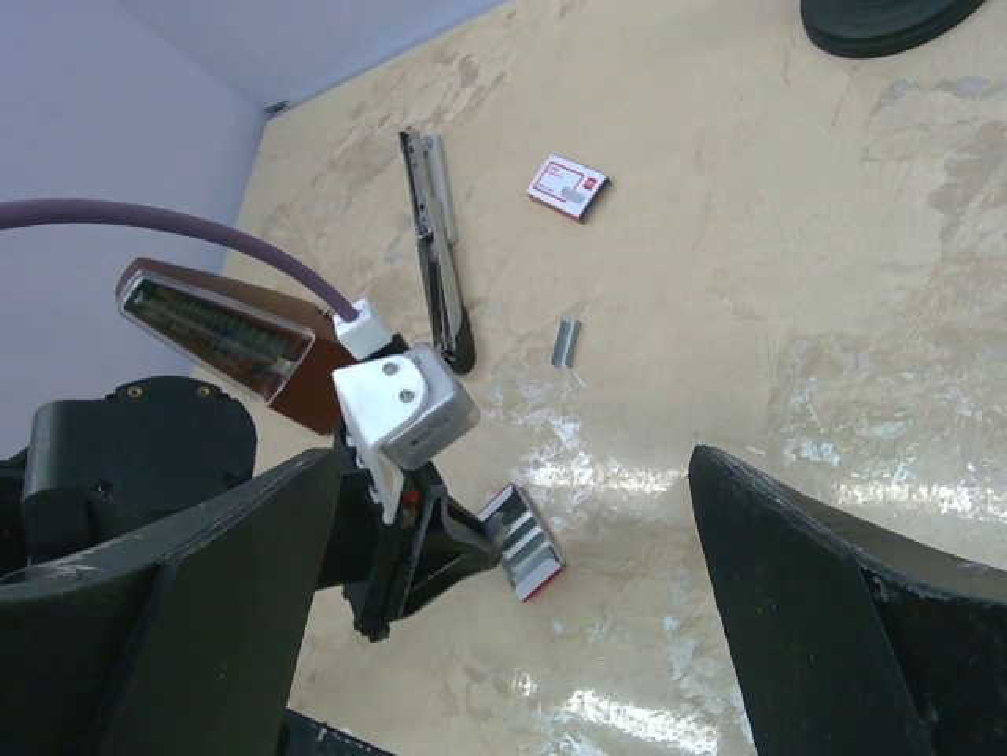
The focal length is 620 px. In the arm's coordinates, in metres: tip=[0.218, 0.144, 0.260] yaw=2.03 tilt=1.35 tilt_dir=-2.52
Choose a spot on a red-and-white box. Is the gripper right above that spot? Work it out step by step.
Red-and-white box: at (568, 188)
Going straight down, the gripper lands at: (780, 575)
Offset right in the image ≈ -0.105 m
Offset up in the image ≈ 0.303 m
Image right, in the arm's axes = (cos(yaw), sin(yaw)) = (cos(2.03), sin(2.03)) = (-0.443, 0.896)
Image up, in the arm's axes = (-sin(yaw), cos(yaw)) = (-0.896, -0.443)
Move = offset right · image right + offset up · image up = -0.105 · (-0.443, 0.896) + 0.303 · (-0.896, -0.443) = (-0.225, -0.228) m
New position = tip + move = (0.218, 0.144) + (-0.225, -0.228) = (-0.007, -0.084) m
Length of the move = √((-0.225)² + (-0.228)²) = 0.320 m
Lined up (within 0.02 m)? 0.320 ≥ 0.02, so no
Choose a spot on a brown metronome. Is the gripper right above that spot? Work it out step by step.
Brown metronome: at (263, 339)
Going straight down, the gripper lands at: (780, 575)
Offset right in the image ≈ -0.350 m
Offset up in the image ≈ 0.204 m
Image right, in the arm's axes = (cos(yaw), sin(yaw)) = (cos(2.03), sin(2.03)) = (-0.443, 0.896)
Image up, in the arm's axes = (-sin(yaw), cos(yaw)) = (-0.896, -0.443)
Move = offset right · image right + offset up · image up = -0.350 · (-0.443, 0.896) + 0.204 · (-0.896, -0.443) = (-0.028, -0.404) m
New position = tip + move = (0.218, 0.144) + (-0.028, -0.404) = (0.190, -0.260) m
Length of the move = √((-0.028)² + (-0.404)²) = 0.405 m
Lined up (within 0.02 m)? 0.405 ≥ 0.02, so no
